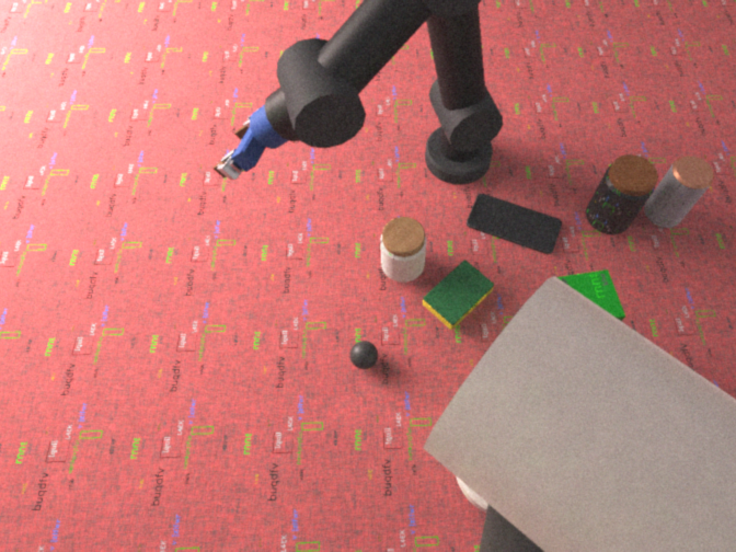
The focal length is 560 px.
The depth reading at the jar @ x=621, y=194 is 84.8 centimeters.
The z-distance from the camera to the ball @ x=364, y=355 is 81.9 centimeters.
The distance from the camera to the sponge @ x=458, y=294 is 87.6 centimeters.
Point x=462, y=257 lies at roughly 93.4 centimeters from the camera.
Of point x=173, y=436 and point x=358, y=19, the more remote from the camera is point x=173, y=436.
